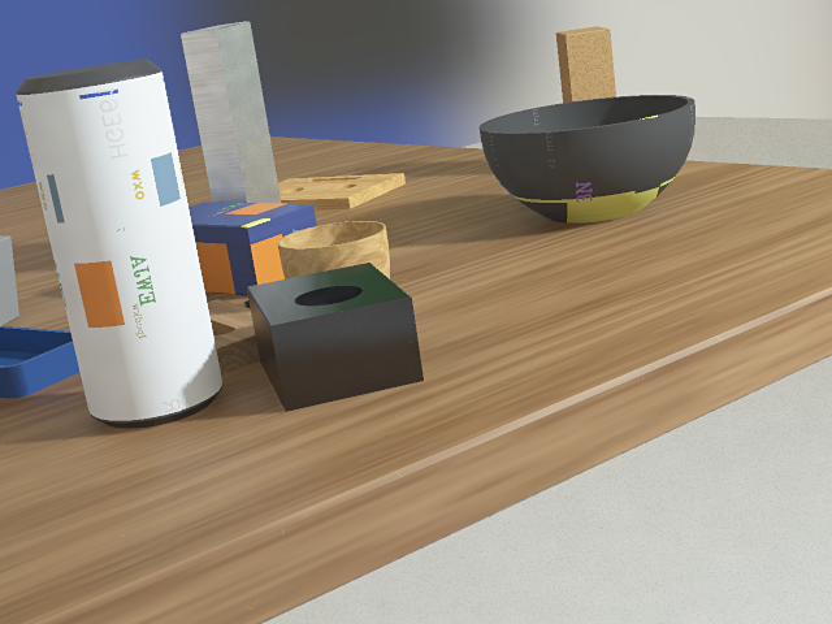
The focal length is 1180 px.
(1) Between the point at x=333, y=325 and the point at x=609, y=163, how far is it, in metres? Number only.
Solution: 0.25
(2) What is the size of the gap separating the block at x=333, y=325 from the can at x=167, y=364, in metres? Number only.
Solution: 0.02
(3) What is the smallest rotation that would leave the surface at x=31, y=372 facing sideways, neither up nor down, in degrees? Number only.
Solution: 0
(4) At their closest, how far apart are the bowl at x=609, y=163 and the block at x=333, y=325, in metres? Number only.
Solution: 0.17
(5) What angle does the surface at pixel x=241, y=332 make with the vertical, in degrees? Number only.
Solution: 90
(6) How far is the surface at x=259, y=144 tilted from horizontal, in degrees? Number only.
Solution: 90
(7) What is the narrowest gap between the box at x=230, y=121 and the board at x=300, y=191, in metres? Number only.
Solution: 0.06
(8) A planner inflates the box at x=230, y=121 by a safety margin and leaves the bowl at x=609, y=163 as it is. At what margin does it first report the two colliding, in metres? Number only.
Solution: 0.14
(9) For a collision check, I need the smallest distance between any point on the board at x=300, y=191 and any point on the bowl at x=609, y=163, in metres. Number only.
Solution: 0.14
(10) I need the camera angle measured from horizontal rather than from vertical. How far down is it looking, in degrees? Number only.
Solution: 16
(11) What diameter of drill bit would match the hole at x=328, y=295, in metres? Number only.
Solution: 0.03
